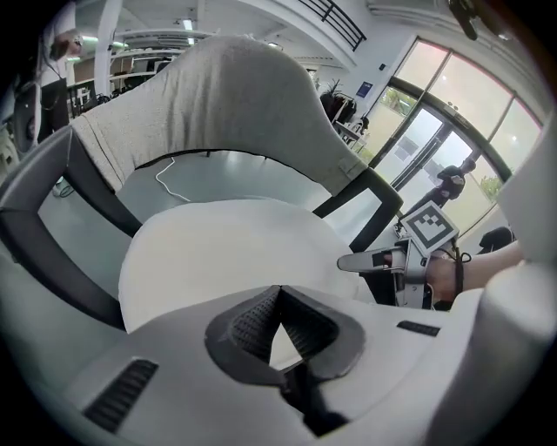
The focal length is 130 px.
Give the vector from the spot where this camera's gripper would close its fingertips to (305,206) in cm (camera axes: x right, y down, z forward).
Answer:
(24.1, -20.8, 106.8)

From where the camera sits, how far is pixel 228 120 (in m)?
0.228

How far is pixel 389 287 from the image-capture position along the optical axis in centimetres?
16.4

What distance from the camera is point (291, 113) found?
0.250 metres

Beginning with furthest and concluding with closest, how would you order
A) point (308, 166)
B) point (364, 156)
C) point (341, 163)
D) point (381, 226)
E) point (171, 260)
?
point (364, 156) > point (308, 166) > point (341, 163) > point (381, 226) > point (171, 260)

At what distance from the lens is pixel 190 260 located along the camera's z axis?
0.572ft

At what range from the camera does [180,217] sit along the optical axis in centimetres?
20.6

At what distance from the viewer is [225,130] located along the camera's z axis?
0.239 metres

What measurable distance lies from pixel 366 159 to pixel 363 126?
2.700 ft

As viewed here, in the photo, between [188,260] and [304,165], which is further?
[304,165]

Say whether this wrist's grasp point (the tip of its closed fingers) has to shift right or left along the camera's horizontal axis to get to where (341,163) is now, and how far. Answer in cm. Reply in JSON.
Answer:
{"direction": "right", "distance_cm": 13.8}

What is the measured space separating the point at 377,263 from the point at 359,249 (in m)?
0.127

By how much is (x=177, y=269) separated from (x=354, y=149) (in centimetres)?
327.8

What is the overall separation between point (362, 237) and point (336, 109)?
3664 millimetres

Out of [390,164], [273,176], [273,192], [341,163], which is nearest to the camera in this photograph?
[341,163]

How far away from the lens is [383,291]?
0.171 metres

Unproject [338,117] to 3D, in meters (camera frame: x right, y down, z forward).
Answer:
(1.427, -2.541, 2.488)

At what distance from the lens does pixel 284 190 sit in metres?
1.202

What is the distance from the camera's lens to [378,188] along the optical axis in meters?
0.236

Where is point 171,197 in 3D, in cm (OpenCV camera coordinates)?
(-67.3, -16.0, 68.0)

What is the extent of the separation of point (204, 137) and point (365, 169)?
0.356 meters

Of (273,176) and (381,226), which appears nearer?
(381,226)

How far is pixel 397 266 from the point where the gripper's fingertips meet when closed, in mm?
173

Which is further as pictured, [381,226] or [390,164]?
[390,164]

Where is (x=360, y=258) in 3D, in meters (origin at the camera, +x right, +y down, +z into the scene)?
(0.132, 0.057, 0.187)

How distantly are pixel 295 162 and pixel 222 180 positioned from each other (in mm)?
814
